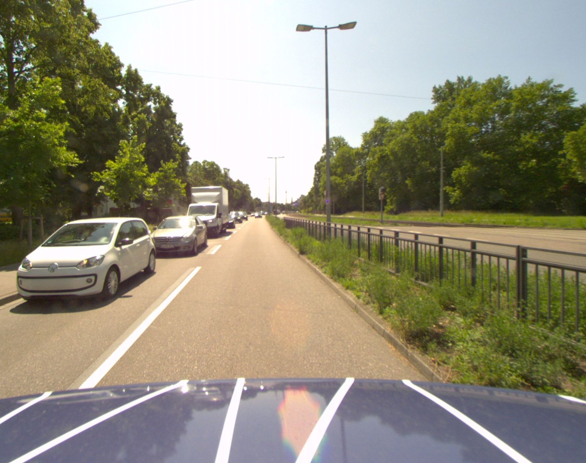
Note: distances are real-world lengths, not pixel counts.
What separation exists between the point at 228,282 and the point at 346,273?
2717 millimetres

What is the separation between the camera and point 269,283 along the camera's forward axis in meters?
7.42

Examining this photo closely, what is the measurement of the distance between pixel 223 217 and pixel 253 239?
4.26 metres

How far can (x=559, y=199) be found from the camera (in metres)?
57.0

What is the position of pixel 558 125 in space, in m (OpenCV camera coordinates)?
(40.94, -16.92, 58.06)

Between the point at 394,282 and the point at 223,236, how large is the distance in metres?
15.6

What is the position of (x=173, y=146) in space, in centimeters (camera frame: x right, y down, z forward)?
(-1472, -1037, 3685)

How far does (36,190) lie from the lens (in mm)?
9666

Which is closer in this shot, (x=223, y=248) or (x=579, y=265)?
(x=579, y=265)

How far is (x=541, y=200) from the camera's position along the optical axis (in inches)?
2091

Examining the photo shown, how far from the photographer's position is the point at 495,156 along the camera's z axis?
55510 mm

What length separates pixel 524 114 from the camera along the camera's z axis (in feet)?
202

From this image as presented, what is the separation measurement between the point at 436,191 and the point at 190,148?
4543 centimetres

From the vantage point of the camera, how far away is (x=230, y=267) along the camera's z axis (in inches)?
375

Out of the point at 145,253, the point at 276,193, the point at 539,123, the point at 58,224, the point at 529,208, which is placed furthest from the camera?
the point at 529,208

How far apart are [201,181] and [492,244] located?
49.0 m

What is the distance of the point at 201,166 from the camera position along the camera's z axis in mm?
61727

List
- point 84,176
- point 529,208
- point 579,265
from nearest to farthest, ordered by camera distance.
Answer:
point 579,265 → point 84,176 → point 529,208

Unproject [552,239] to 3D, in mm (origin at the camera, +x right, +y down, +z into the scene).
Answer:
(12050, 343, 17706)

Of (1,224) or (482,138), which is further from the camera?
(482,138)

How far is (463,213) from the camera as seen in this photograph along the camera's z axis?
50.6 m

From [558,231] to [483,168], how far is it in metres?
36.4
